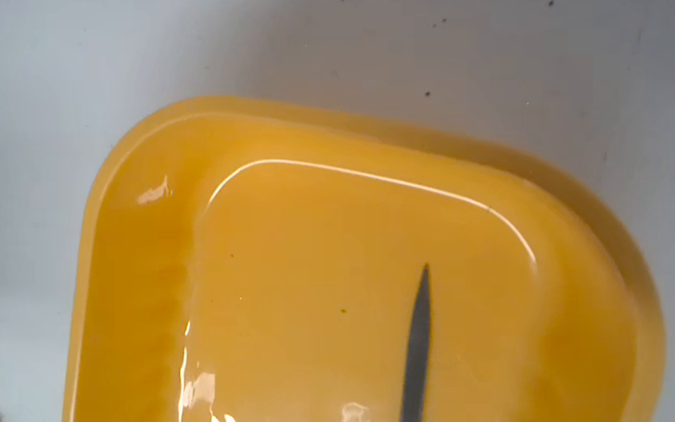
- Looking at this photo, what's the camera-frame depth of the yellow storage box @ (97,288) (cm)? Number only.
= 17.8
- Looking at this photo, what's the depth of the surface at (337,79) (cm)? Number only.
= 21.5
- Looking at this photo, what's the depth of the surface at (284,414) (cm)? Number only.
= 22.9
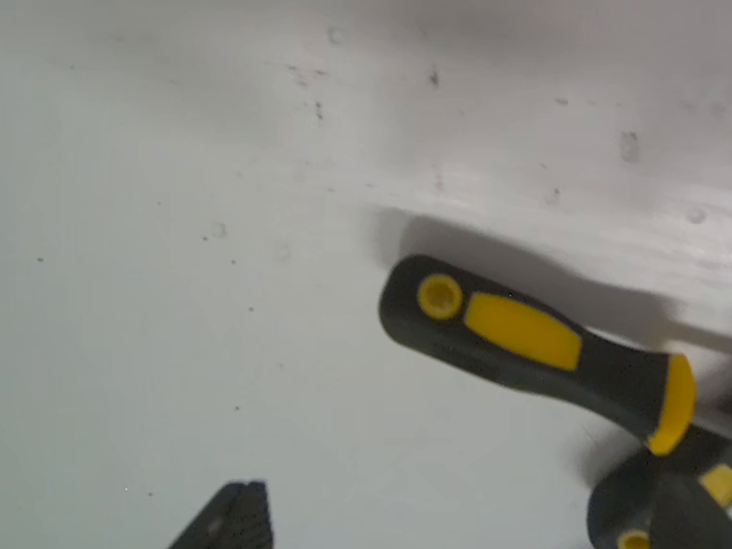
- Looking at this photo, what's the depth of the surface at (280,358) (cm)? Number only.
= 16.7
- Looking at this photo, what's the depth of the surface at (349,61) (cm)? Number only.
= 11.5
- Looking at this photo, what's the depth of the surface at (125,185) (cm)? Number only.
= 15.0
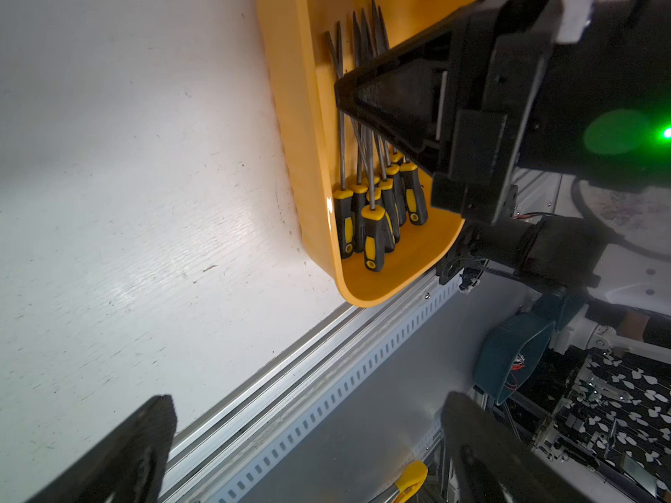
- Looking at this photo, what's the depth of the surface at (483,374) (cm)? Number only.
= 65.5
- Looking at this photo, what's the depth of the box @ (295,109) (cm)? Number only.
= 16.2
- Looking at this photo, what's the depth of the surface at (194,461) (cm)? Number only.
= 25.1
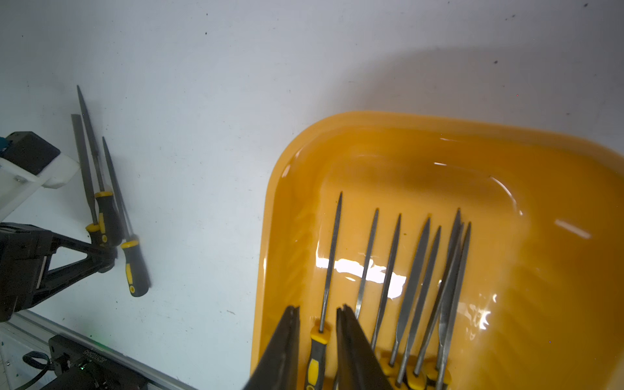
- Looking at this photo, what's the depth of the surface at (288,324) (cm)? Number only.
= 8.2
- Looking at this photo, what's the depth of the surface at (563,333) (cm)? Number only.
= 11.1
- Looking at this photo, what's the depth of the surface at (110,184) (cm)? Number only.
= 25.2
